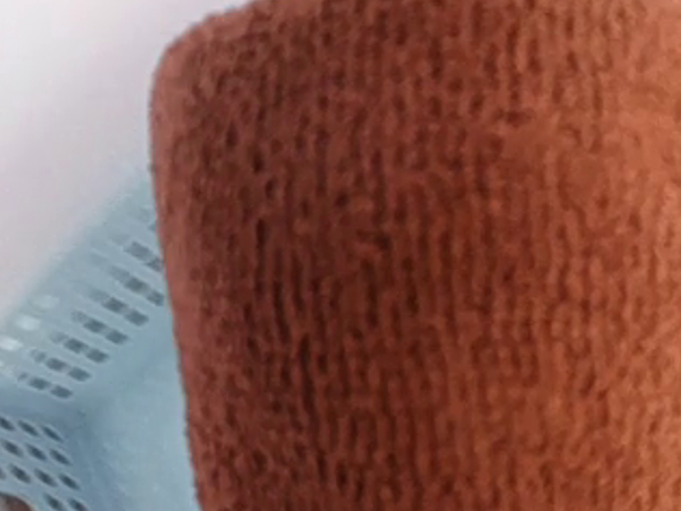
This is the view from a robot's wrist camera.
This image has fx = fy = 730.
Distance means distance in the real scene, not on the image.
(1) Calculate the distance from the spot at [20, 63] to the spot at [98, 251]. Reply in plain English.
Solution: Estimated: 106 mm.
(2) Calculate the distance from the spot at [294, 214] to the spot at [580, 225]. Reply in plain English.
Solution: Estimated: 21 mm.
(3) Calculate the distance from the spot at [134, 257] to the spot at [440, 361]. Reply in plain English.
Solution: Estimated: 292 mm.
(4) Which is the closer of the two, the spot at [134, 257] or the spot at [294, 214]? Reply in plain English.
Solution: The spot at [294, 214] sits closer.
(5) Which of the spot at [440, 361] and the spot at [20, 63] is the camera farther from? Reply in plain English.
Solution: The spot at [20, 63] is further away.
